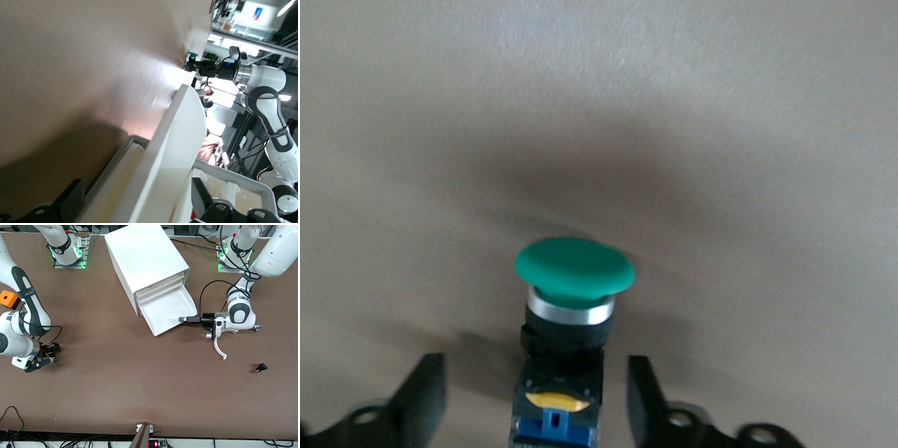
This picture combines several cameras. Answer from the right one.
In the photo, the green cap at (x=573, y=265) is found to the right of the gripper.
